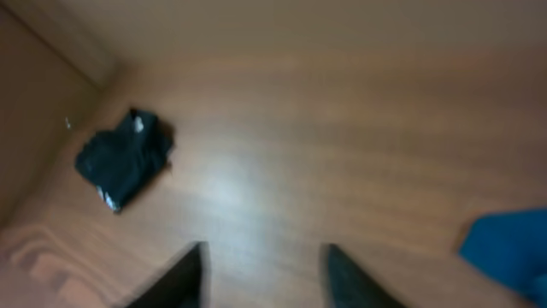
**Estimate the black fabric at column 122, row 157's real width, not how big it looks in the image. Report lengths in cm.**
Probably around 19.5 cm.

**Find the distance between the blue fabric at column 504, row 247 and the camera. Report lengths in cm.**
Depth: 33.8 cm.

